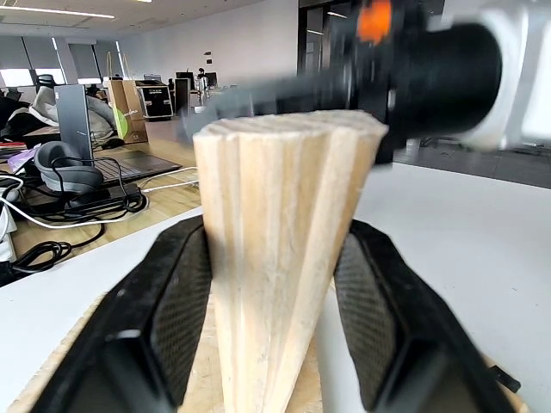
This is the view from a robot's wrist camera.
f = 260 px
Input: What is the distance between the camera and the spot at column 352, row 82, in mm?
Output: 121 mm
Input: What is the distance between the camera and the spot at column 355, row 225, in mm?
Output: 76 mm
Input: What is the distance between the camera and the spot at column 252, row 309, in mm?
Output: 90 mm
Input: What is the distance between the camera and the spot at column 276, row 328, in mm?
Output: 94 mm
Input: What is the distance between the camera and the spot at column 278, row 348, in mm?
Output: 100 mm
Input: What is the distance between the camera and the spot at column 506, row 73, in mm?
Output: 120 mm
